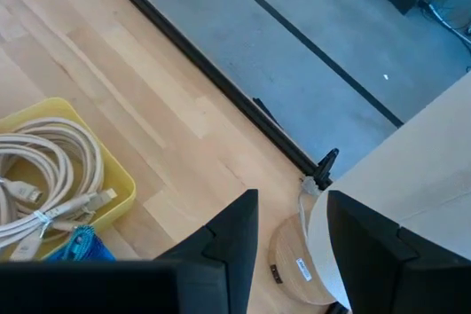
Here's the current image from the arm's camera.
Q1. In the approach direction, what's the distance between the fingertips and the white cylinder? Give it in cm. Roughly is fine. Just the number.
A1. 3

Q2. Check the distance from my fingertips to the yellow tray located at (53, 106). Give it in cm. Roughly is fine. Just the number.
A2. 44

Q3. Sideways adjustment for the white cylinder? Give it in cm. Roughly is fine.
A3. 8 right

